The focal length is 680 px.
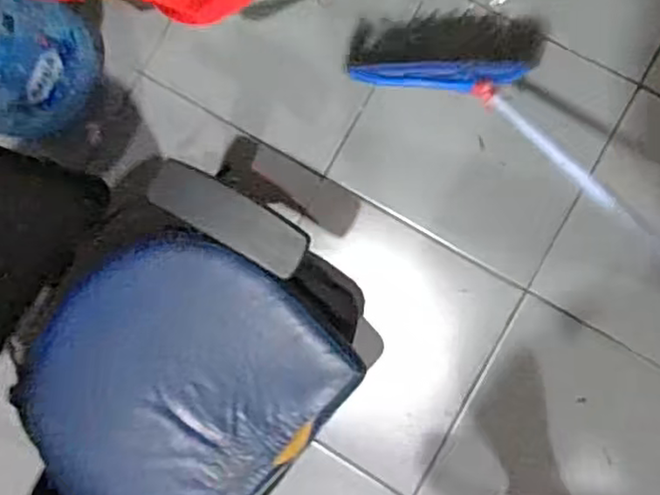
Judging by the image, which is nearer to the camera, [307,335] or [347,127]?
[307,335]

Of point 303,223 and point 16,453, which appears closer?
point 303,223

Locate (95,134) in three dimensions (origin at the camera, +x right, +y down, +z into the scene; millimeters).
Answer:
(-440, -219, 1314)

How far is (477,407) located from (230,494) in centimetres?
42.0

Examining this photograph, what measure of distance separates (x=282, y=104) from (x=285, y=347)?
17.83 inches

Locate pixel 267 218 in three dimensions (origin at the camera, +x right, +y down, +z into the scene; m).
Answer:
(-0.085, -0.045, 0.979)

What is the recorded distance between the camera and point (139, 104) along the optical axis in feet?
4.338

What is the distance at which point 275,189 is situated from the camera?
1238mm

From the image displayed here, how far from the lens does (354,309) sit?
123.1 cm

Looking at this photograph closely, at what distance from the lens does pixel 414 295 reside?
121.6 cm

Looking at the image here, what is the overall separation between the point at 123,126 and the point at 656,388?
1.071 meters

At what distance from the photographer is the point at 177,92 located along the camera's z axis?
4.283 feet

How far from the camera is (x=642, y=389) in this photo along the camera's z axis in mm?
1156

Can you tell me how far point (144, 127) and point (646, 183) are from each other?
93.4cm

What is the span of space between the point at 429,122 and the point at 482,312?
1.130 ft

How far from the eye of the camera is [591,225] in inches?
45.20

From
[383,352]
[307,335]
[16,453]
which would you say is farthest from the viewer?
[16,453]

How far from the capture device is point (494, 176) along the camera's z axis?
3.902ft

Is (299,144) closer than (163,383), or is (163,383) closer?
(163,383)

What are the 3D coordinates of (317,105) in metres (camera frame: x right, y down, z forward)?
(-0.020, -0.267, 1.249)

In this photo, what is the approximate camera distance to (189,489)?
1131 mm

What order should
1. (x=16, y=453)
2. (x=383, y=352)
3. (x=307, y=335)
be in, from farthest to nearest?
(x=16, y=453)
(x=383, y=352)
(x=307, y=335)

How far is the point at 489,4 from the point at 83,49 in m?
0.748
